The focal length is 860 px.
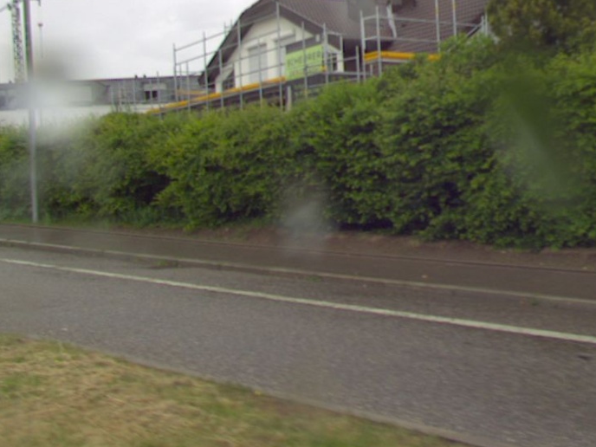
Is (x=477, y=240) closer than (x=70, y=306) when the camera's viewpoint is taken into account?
No

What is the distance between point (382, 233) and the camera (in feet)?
51.1

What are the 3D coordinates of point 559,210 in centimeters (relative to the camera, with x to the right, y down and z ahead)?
(353, -17, 1139)

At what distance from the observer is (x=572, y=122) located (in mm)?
11066

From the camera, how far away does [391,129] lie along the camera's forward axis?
42.8 feet

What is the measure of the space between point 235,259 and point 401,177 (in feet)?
10.5

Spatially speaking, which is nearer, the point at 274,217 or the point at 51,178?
the point at 274,217

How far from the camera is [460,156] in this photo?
12.3 meters

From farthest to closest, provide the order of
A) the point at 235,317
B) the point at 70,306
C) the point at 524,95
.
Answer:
the point at 235,317, the point at 524,95, the point at 70,306

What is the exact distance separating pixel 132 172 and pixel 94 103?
130 feet

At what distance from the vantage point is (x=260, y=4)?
29.8 m

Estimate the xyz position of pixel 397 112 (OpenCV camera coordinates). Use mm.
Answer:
(1534, -1667, 13154)

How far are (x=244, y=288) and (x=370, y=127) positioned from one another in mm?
3726

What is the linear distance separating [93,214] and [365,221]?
8.78m

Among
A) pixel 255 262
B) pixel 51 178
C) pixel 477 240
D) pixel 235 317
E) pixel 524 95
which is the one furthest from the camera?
pixel 51 178

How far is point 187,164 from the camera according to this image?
17.1 m

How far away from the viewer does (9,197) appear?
23059 millimetres

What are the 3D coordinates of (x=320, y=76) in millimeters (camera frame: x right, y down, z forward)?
(605, -3805, 22874)

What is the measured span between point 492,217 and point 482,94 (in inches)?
71.5

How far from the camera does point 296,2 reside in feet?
98.0

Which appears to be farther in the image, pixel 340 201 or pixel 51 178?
pixel 51 178

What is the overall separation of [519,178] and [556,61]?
216cm

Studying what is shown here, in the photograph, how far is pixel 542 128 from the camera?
1133 centimetres
